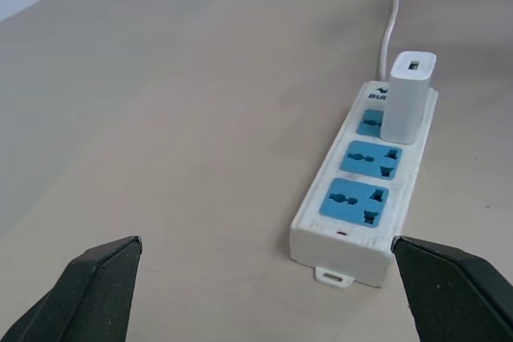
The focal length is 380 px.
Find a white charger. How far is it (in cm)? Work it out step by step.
Location: (413, 66)
Edges: (396, 142), (416, 51)
Apparent size = √((416 − 396)² + (142 − 51)²) = 93 px
Real size ≈ 5.5 cm
Distance = focal length × real size ÷ apparent size = 380 × 5.5 ÷ 93 = 22.5 cm
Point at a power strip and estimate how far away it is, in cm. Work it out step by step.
Location: (353, 210)
Edges: (321, 167), (411, 197)
Apparent size = √((411 − 321)² + (197 − 167)²) = 95 px
Real size ≈ 5.5 cm
Distance = focal length × real size ÷ apparent size = 380 × 5.5 ÷ 95 = 22.0 cm
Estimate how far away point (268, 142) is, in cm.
31.5
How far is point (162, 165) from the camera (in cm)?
31.4
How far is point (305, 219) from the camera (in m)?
0.213
